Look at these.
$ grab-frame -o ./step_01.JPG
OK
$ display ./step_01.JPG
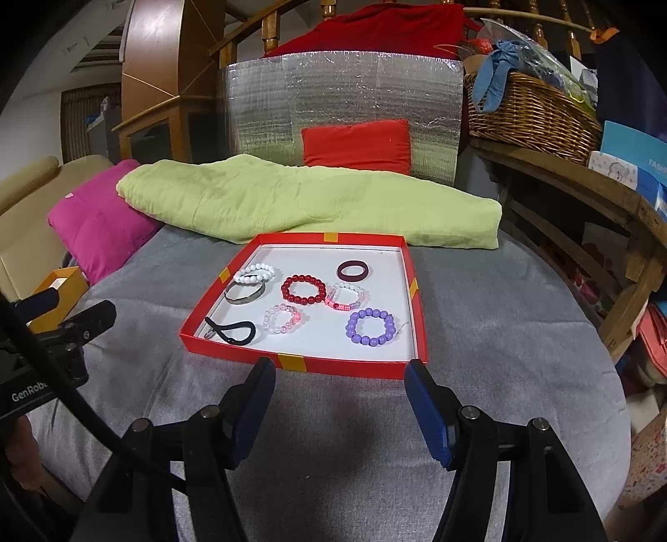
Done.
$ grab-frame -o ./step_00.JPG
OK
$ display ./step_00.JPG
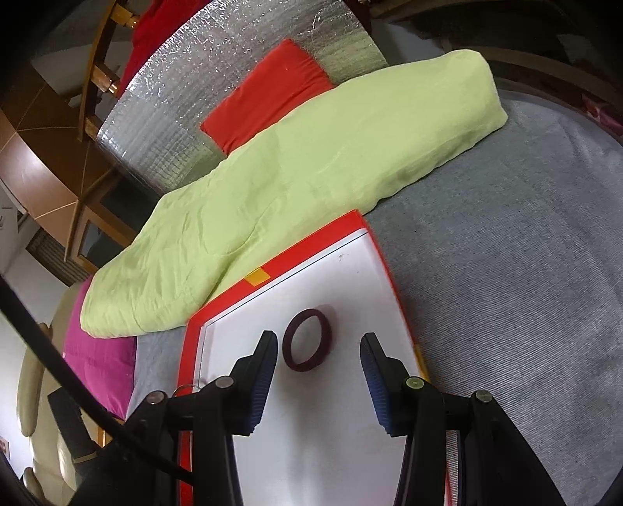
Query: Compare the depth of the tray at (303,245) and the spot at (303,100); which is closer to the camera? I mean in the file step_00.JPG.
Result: tray at (303,245)
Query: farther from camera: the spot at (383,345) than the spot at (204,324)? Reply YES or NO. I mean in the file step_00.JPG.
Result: NO
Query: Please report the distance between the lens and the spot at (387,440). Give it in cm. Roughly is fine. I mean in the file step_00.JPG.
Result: 12
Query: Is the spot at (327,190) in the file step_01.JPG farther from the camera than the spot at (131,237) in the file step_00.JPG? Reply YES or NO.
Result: NO
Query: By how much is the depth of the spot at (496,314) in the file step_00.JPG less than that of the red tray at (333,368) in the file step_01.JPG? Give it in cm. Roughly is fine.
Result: 12
